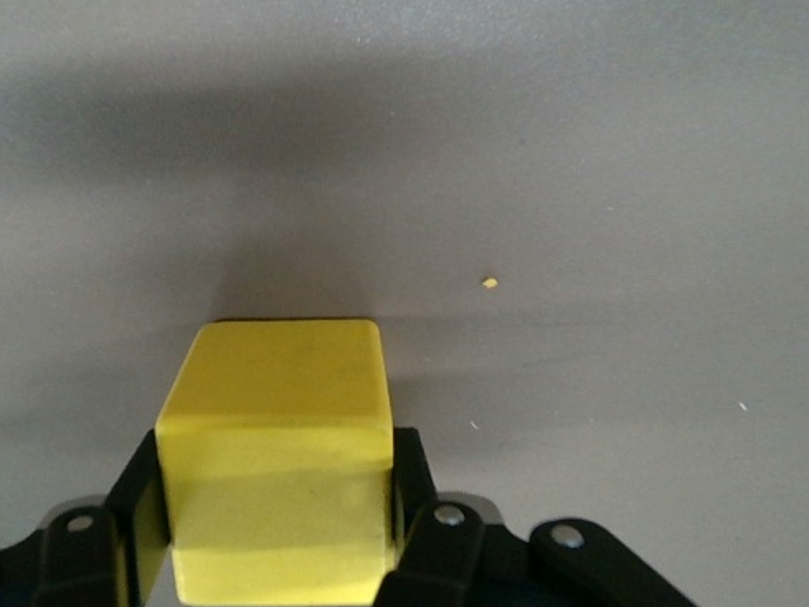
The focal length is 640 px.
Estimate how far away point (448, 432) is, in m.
0.187
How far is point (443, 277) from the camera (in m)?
0.174
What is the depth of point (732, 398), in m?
0.181
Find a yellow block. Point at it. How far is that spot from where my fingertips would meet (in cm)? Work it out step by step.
Where the fingertips would meet: at (281, 459), depth ≈ 16.4 cm
Yellow block: at (274, 429), depth ≈ 13.3 cm
Ahead = object depth - fingertip depth = 13.3 - 16.4 = -3.1 cm
Right of the fingertips ≈ 0.1 cm
Down from the fingertips ≈ -1.8 cm
Distance = √(ahead² + right² + down²) = √((-3.1)² + 0.1² + (-1.8)²) = 3.6 cm
